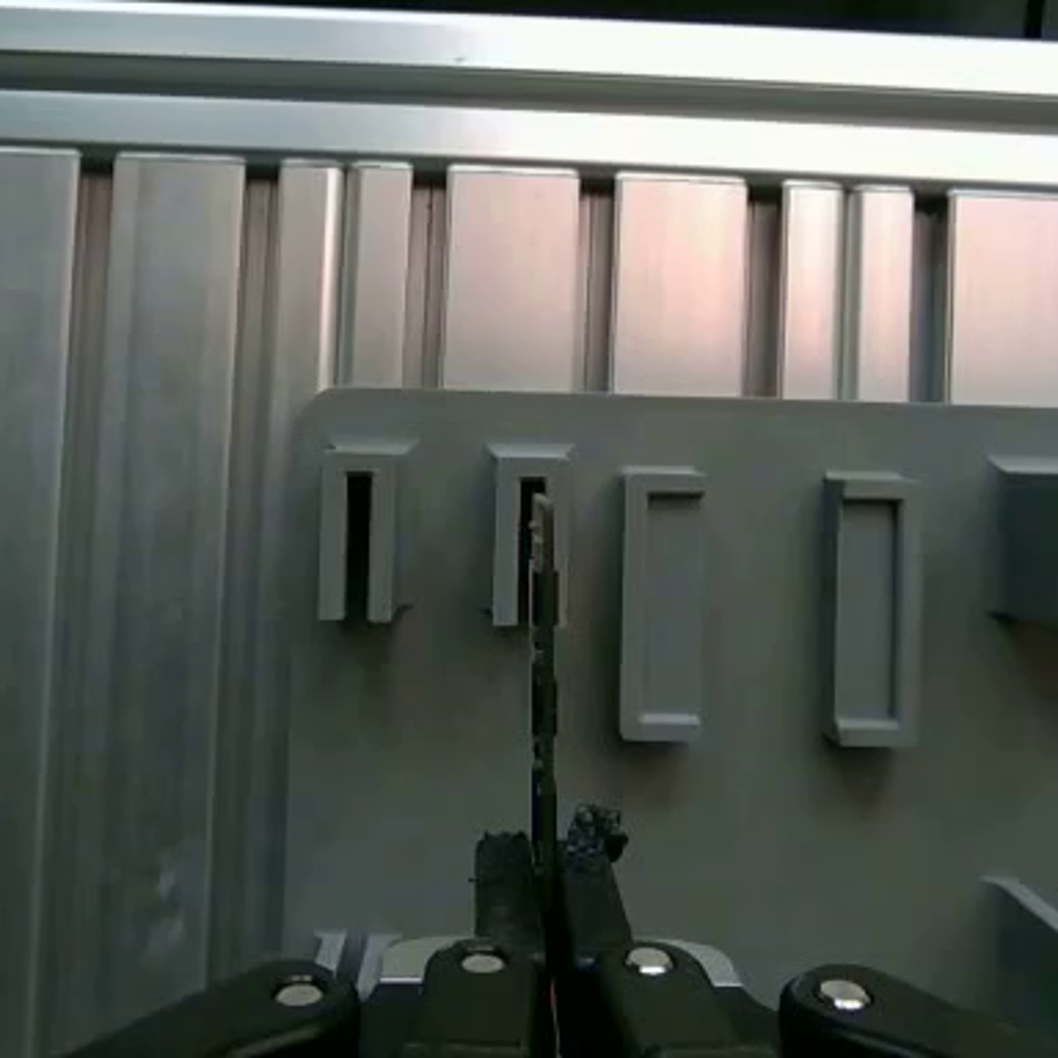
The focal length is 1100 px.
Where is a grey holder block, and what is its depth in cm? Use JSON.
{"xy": [869, 511], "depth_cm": 24.1}
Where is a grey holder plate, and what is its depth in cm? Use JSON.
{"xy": [827, 737], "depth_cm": 24.6}
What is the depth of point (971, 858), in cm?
24.7
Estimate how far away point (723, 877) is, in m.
0.247
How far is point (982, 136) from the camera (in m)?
0.259
